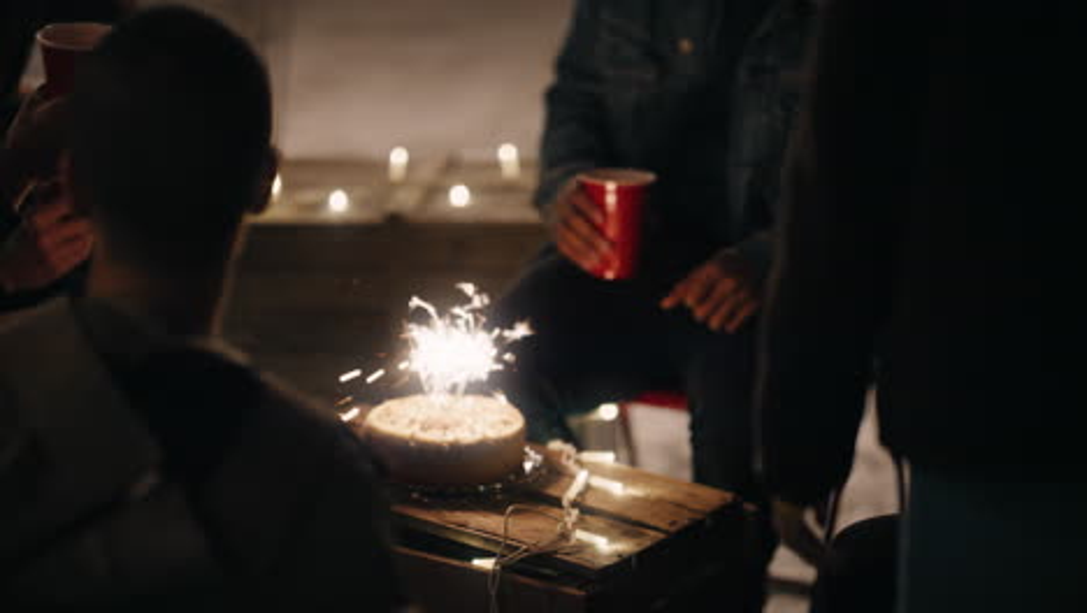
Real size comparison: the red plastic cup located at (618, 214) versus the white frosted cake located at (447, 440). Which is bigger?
the white frosted cake

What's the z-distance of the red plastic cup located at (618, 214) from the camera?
2.30m

